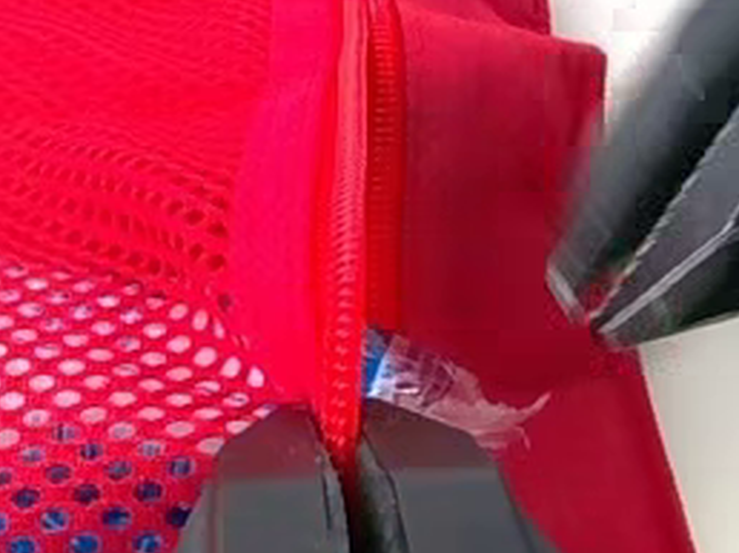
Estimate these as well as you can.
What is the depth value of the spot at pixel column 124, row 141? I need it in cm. 16.0
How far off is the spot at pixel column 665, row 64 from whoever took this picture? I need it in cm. 14.3
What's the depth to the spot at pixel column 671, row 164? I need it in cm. 13.9
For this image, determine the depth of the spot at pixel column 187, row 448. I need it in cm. 11.8
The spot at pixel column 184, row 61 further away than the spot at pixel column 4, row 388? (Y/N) Y
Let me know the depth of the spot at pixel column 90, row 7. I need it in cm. 19.6
